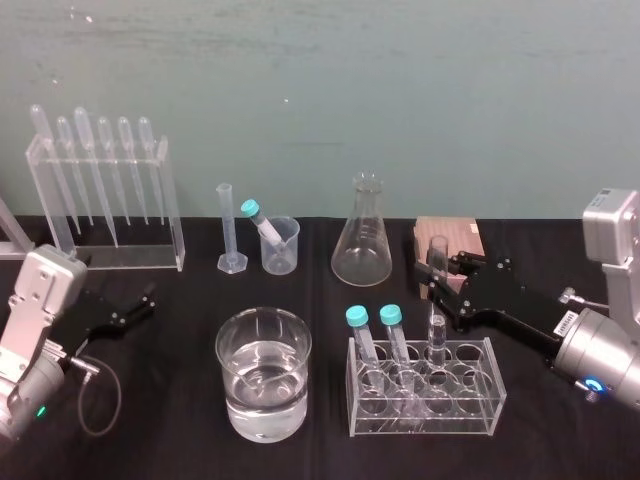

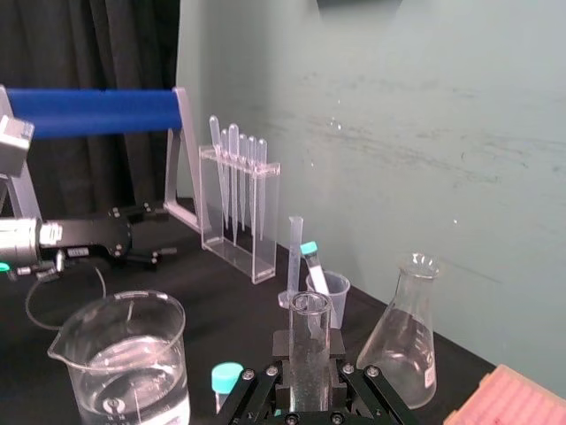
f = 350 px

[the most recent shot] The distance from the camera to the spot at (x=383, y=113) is 742 mm.
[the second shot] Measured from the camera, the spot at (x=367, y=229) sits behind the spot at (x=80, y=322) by 562 mm.
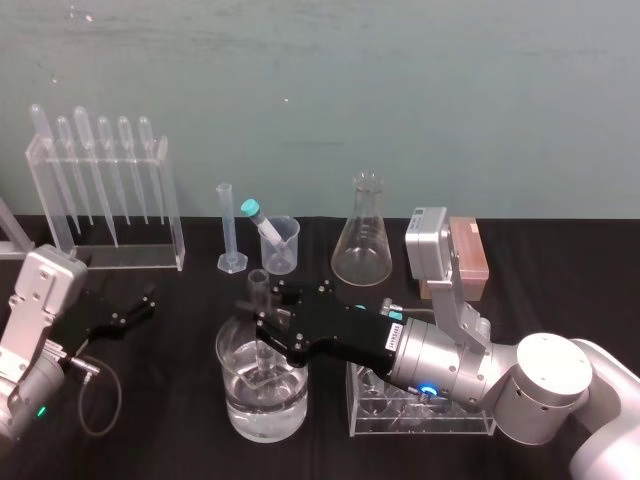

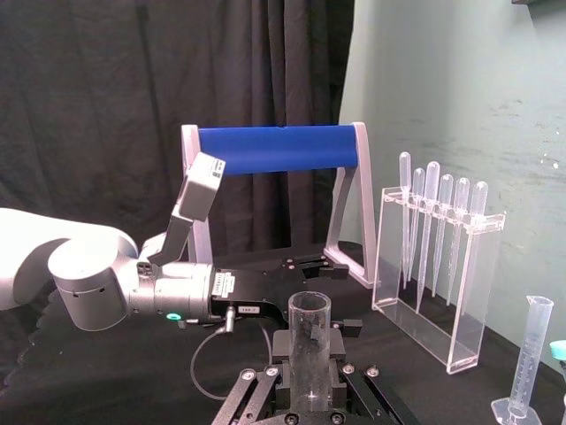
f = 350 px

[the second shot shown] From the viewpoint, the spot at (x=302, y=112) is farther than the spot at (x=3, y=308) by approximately 454 mm.
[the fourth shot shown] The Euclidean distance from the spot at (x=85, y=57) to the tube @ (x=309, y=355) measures 1187 mm.
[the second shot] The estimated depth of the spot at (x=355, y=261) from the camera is 899 mm.
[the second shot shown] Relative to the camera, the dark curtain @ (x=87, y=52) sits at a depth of 923 mm.
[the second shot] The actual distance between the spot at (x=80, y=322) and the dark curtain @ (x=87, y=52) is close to 906 mm.
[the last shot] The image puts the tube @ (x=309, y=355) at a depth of 142 mm.
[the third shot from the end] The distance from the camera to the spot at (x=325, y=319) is 144 mm.
